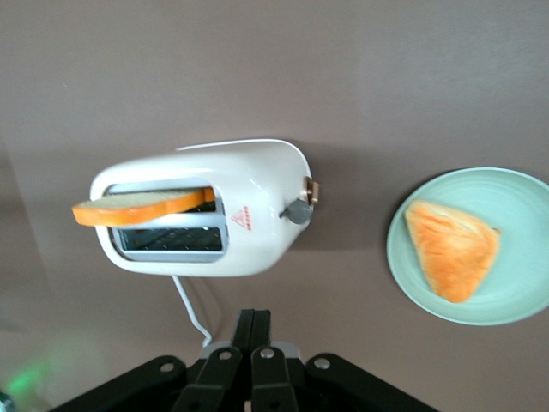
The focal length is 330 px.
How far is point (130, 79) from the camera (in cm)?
49.6
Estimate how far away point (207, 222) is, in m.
0.333
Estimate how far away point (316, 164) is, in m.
0.444
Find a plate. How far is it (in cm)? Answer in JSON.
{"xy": [509, 199], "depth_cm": 37.8}
